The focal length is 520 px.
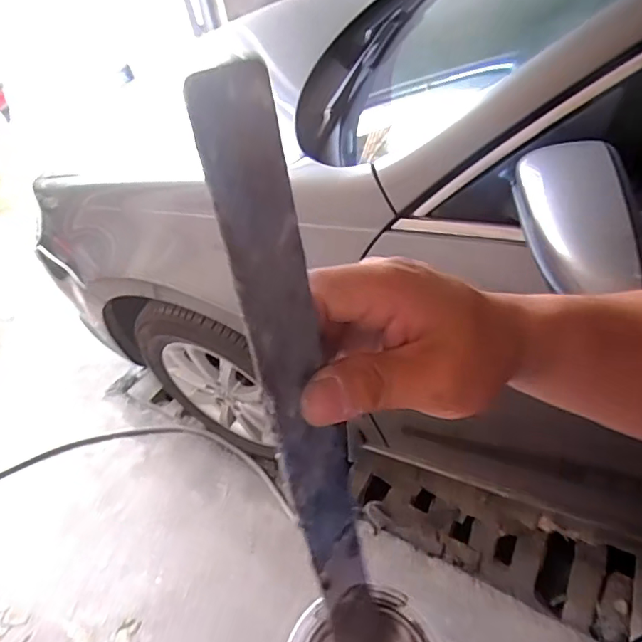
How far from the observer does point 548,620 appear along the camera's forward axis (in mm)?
1207

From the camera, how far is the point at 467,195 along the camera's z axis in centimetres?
70.8

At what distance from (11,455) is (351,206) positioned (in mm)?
1547

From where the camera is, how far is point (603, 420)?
0.307 meters

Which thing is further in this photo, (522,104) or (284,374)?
(522,104)

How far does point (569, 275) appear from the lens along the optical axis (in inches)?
19.19

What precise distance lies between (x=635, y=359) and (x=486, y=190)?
0.469 m

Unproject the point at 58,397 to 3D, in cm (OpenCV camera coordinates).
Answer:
(-93.0, 26.4, 192.5)

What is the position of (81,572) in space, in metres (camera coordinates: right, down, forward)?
(-0.607, 0.635, 1.406)

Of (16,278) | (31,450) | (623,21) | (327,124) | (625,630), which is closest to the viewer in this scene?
(623,21)

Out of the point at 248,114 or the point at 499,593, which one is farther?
the point at 499,593

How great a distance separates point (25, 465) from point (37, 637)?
1.878 feet

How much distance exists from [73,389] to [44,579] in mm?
703

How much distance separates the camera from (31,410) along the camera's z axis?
1.894 m

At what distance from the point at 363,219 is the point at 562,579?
4.253 ft

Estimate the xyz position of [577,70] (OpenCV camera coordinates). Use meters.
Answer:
(0.346, -0.339, 0.656)

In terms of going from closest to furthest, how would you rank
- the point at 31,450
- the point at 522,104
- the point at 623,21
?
the point at 623,21 < the point at 522,104 < the point at 31,450

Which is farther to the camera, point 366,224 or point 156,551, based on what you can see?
point 156,551

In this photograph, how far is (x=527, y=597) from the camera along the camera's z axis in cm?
127.5

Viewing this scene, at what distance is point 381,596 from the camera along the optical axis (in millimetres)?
314

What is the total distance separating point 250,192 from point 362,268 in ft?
0.201

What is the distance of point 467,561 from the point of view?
4.442ft

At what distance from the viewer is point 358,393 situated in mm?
203
